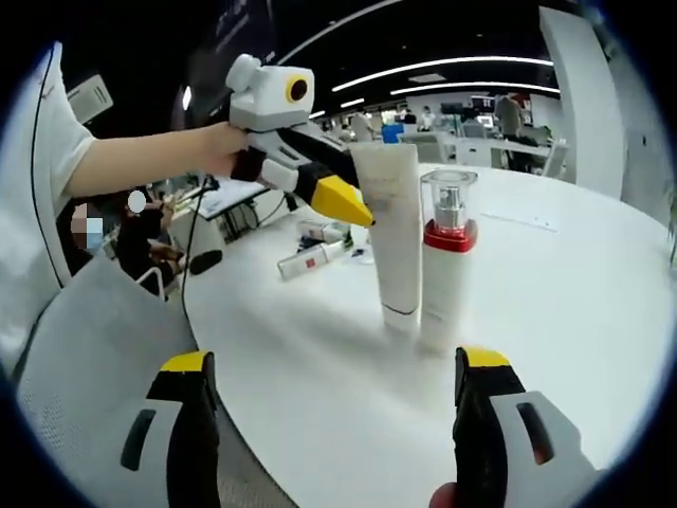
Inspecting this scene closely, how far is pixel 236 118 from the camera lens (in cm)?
17.1

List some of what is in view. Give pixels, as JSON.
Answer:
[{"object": "grey mesh chair", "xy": [95, 349]}]

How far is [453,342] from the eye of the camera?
18.5 centimetres

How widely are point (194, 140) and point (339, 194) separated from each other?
0.174 m

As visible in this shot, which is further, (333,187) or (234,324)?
(234,324)

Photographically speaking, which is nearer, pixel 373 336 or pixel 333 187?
pixel 333 187

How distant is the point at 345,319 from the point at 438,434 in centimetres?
17.8

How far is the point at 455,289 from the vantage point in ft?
0.493

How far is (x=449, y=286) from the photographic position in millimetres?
152

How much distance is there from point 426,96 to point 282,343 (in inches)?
262.03

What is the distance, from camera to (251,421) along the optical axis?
166 millimetres

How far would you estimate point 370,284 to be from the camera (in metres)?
0.321

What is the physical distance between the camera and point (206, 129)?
0.615 ft

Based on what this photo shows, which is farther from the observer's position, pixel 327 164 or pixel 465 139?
pixel 465 139

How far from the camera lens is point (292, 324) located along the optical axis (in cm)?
28.3

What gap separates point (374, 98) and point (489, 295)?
6.481 metres

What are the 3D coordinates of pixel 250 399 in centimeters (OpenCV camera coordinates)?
(-9.0, 15.3, 19.0)

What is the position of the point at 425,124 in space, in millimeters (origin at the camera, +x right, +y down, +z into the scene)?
(2428, -3493, 4886)
